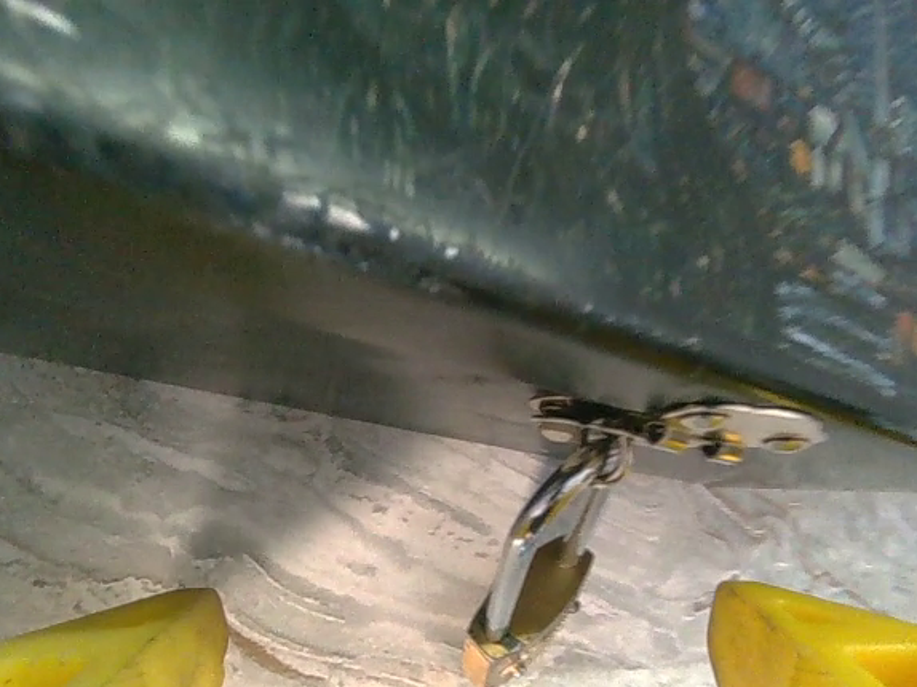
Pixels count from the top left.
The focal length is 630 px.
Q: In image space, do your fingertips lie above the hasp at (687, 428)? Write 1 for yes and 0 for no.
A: 0.
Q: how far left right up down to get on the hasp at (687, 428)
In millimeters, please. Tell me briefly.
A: Translate 24 mm to the right and 37 mm up.
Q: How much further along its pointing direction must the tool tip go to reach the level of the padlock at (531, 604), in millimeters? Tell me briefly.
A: Roughly 19 mm.
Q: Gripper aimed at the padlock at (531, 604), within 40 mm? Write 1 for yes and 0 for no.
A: 1
